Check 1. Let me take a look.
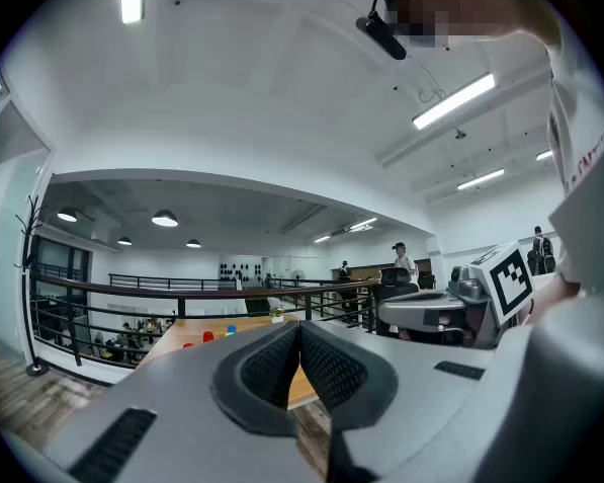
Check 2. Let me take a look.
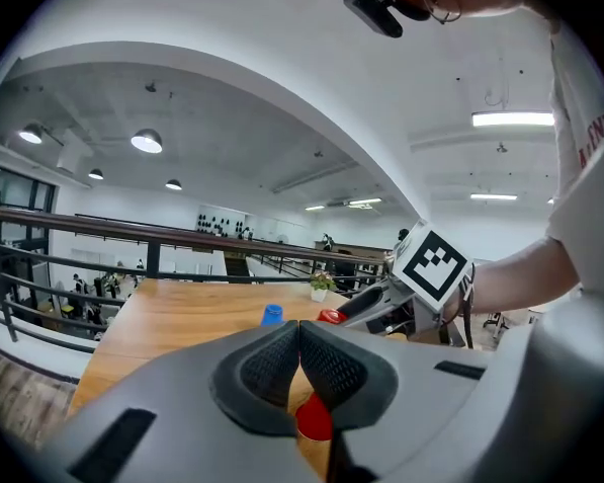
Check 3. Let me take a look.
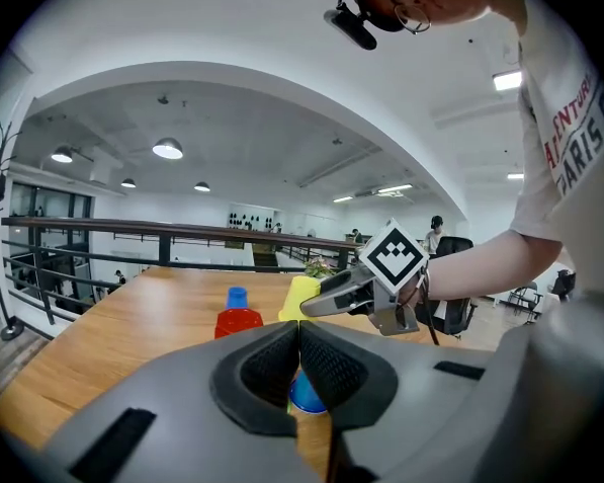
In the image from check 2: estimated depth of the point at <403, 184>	7.3 ft.
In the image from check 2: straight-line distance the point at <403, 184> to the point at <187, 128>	15.3 ft.
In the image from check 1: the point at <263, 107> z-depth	6.0 ft.
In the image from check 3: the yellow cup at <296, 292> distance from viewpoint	0.8 ft.
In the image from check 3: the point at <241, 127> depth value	9.5 ft.
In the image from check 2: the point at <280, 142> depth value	10.5 ft.
